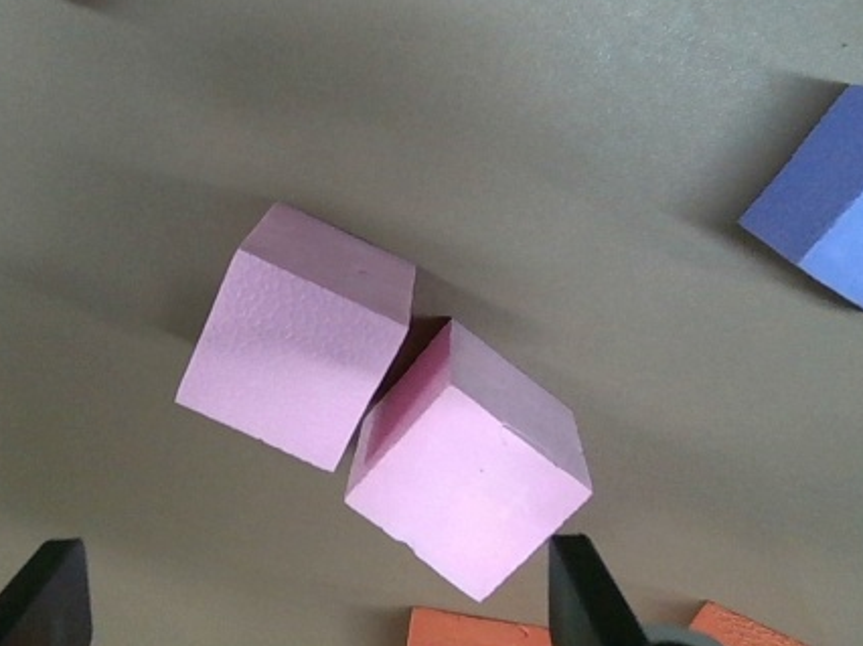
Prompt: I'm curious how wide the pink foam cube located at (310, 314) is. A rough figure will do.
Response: roughly 2 in

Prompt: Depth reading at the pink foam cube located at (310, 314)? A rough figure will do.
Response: roughly 10 in

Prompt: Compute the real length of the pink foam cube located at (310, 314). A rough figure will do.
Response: roughly 3 in

